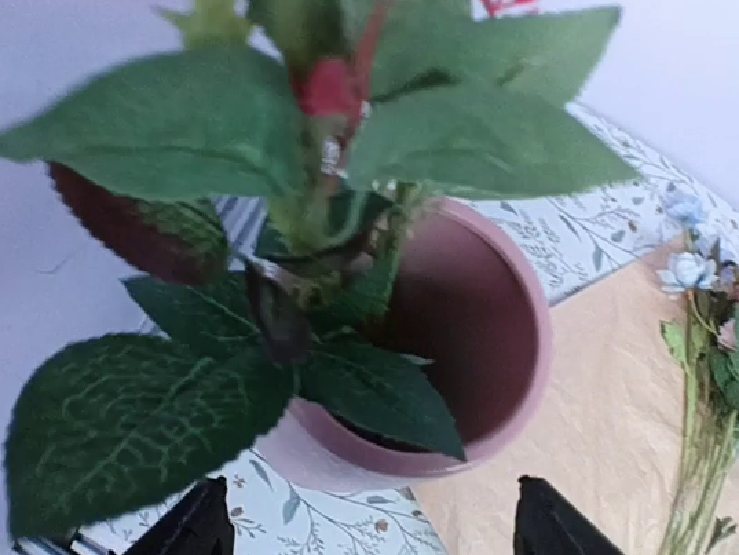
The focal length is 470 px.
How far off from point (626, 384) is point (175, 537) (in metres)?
0.487

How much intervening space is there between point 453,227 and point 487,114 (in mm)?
73

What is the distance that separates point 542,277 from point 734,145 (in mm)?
413

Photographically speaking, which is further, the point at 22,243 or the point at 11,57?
the point at 22,243

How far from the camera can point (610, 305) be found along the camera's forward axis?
0.473 meters

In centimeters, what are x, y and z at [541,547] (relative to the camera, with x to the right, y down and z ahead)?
(3.3, 5.3, 7.7)

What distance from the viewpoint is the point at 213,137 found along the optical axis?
3.10 inches

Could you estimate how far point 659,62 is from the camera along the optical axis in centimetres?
49.4

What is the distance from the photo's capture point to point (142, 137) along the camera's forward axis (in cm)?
7.4

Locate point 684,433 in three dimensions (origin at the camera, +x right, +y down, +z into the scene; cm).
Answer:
(35.6, 17.8, 42.9)

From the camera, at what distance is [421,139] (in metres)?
0.083

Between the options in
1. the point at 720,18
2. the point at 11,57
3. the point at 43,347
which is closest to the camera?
the point at 11,57

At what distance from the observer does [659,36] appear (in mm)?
464

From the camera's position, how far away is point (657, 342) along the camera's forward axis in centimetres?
47.0

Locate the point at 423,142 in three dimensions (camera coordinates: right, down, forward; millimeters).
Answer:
(10, -25, 83)

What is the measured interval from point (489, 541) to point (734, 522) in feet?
1.174

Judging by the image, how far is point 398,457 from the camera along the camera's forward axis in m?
0.120

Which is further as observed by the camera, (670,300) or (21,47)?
(670,300)

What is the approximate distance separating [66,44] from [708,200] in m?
0.793

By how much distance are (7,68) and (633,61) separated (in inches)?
25.89

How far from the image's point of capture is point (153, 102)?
2.91 inches

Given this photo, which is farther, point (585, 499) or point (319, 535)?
point (585, 499)

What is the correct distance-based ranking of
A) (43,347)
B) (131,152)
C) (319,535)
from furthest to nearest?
(319,535) → (43,347) → (131,152)
